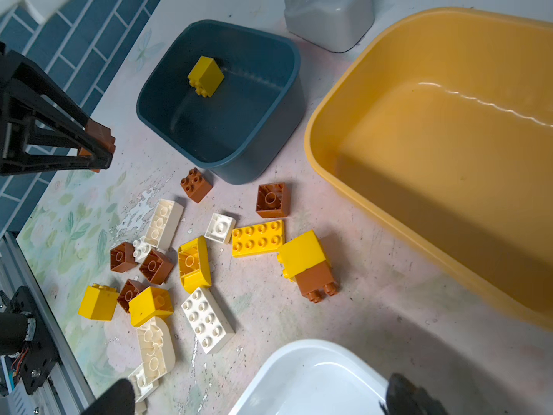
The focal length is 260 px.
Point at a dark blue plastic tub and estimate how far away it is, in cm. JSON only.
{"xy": [230, 130], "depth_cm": 37.7}
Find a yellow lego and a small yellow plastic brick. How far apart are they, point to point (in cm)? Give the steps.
Yellow lego: at (206, 75), depth: about 39.4 cm
Small yellow plastic brick: at (258, 239), depth: about 29.7 cm
Offset in the image plane: about 24.6 cm
Depth offset = 39.4 - 29.7 = 9.7 cm
Total distance = sqrt(offset in the image plane^2 + depth offset^2) = sqrt(24.6^2 + 9.7^2) = 26.4 cm
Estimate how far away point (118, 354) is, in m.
0.354
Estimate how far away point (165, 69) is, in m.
0.399
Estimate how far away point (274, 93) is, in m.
0.360
